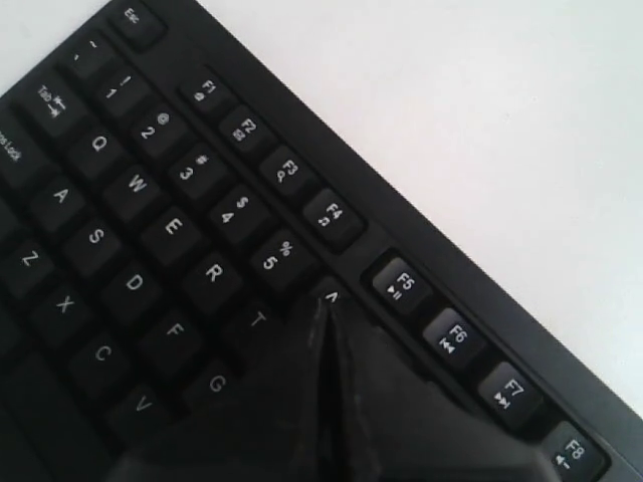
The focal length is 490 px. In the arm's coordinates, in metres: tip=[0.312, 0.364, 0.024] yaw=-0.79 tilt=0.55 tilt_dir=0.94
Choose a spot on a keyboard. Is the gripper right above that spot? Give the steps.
Keyboard: at (179, 200)
Going straight down, the gripper lands at: (330, 356)
Error right in the picture ≈ -0.046 m
Error up in the picture ≈ 0.044 m
Picture right, in the arm's axes = (cos(yaw), sin(yaw)) = (cos(-0.79), sin(-0.79)) = (0.704, -0.710)
Picture up, in the arm's axes = (-sin(yaw), cos(yaw)) = (0.710, 0.704)
Move = error right × picture right + error up × picture up = -0.046 × (0.704, -0.710) + 0.044 × (0.710, 0.704) = (-0.001, 0.064) m
New position = tip + move = (0.312, 0.364) + (-0.001, 0.064) = (0.311, 0.428) m
Distance to move = √((-0.001)² + 0.064²) = 0.064 m
Lined up (within 0.02 m)? 0.064 ≥ 0.02, so no
